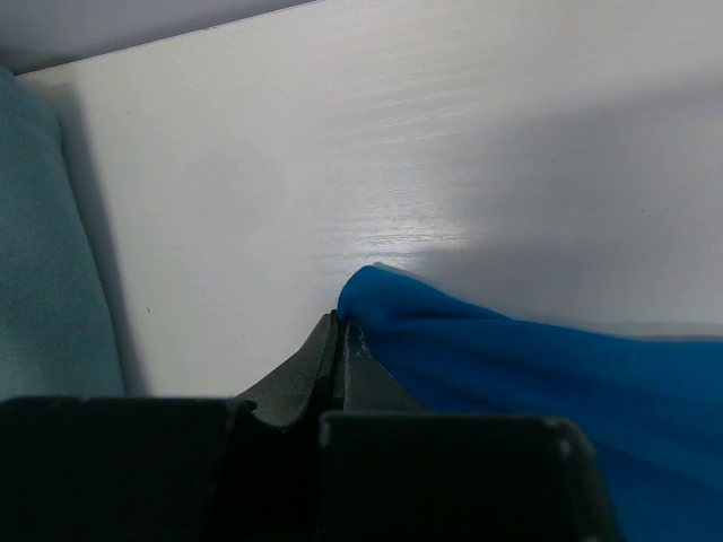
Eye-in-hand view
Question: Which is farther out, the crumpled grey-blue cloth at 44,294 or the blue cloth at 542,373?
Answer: the crumpled grey-blue cloth

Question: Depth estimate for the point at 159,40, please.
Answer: approximately 165mm

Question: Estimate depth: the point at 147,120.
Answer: approximately 169mm

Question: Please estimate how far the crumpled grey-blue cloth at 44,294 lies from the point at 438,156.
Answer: approximately 146mm

